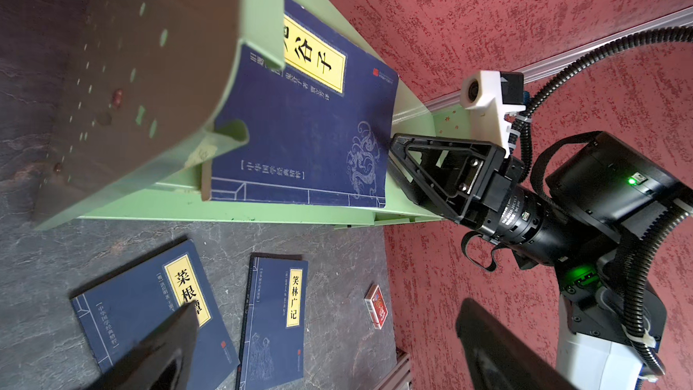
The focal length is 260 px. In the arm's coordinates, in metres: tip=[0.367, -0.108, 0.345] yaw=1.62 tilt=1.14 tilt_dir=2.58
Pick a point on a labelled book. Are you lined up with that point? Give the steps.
Labelled book: at (272, 339)
Spot straight below the gripper: (87, 291)
Offset right in the picture ≈ 0.267 m
Offset up in the picture ≈ -0.082 m
Picture right, in the arm's axes = (cos(yaw), sin(yaw)) = (cos(1.62), sin(1.62)) = (-0.049, 0.999)
Picture up, in the arm's axes = (-sin(yaw), cos(yaw)) = (-0.999, -0.049)
Move = offset right × picture right + offset up × picture up = 0.267 × (-0.049, 0.999) + (-0.082) × (-0.999, -0.049) = (0.069, 0.271) m
Goal = tip + move = (0.367, -0.108) + (0.069, 0.271) = (0.436, 0.163) m
Length of the move = √(0.069² + 0.271²) = 0.280 m
Lined up (within 0.02 m)? 0.280 ≥ 0.02, so no
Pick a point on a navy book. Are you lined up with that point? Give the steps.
Navy book: at (316, 110)
Spot straight below the gripper: (87, 291)
Offset right in the picture ≈ 0.040 m
Offset up in the picture ≈ 0.114 m
Picture right, in the arm's axes = (cos(yaw), sin(yaw)) = (cos(1.62), sin(1.62)) = (-0.049, 0.999)
Picture up, in the arm's axes = (-sin(yaw), cos(yaw)) = (-0.999, -0.049)
Move = offset right × picture right + offset up × picture up = 0.040 × (-0.049, 0.999) + 0.114 × (-0.999, -0.049) = (-0.116, 0.034) m
Goal = tip + move = (0.367, -0.108) + (-0.116, 0.034) = (0.251, -0.074) m
Length of the move = √((-0.116)² + 0.034²) = 0.121 m
Lined up (within 0.02 m)? 0.121 ≥ 0.02, so no
